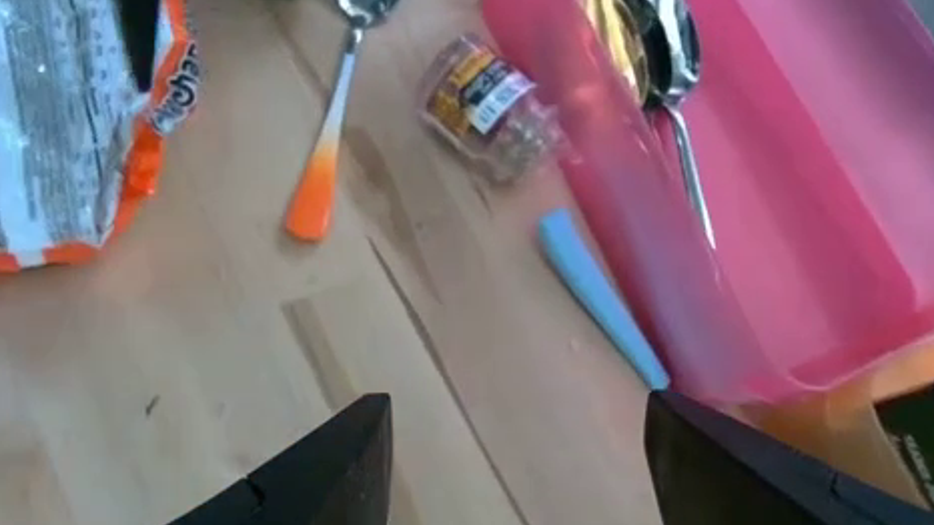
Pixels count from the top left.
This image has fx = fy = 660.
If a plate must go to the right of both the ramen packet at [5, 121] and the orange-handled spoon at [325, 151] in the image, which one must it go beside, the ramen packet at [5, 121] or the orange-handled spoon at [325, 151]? the orange-handled spoon
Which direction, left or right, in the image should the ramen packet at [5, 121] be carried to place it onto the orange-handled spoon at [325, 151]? right
